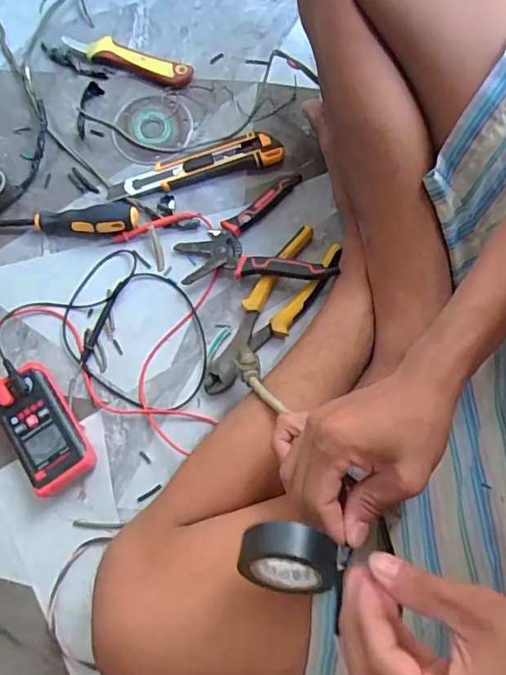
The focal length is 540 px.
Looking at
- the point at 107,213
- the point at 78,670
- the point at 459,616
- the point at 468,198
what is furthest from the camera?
the point at 107,213

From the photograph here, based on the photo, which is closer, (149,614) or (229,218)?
(149,614)

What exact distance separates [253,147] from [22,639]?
533 millimetres

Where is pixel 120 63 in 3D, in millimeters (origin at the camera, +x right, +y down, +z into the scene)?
(-158, -328, 628)

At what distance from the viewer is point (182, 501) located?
43.0 centimetres

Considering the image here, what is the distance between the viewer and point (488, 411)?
0.405m

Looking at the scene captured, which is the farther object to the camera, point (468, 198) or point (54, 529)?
point (54, 529)

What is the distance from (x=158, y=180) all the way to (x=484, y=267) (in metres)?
0.371

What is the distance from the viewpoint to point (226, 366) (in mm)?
547

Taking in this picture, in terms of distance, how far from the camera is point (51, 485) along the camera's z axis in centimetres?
51.3

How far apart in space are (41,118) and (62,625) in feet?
1.705

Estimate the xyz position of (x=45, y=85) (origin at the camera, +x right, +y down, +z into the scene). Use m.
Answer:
(-0.249, -0.302, 0.632)

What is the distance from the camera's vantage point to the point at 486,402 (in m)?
0.407

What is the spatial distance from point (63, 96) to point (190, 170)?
192 mm

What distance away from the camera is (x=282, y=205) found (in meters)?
0.581

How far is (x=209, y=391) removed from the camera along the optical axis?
547 millimetres

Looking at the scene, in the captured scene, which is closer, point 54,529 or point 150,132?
point 54,529

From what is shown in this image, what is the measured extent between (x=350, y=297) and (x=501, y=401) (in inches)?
6.53

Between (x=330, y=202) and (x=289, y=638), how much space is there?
41.6 centimetres

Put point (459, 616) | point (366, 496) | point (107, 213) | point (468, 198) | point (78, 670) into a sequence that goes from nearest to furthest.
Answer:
1. point (459, 616)
2. point (366, 496)
3. point (468, 198)
4. point (78, 670)
5. point (107, 213)

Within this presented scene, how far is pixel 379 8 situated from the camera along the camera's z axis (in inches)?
16.62

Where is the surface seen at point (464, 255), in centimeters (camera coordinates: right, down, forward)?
(19.2, -7.5, 48.0)

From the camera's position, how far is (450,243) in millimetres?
473
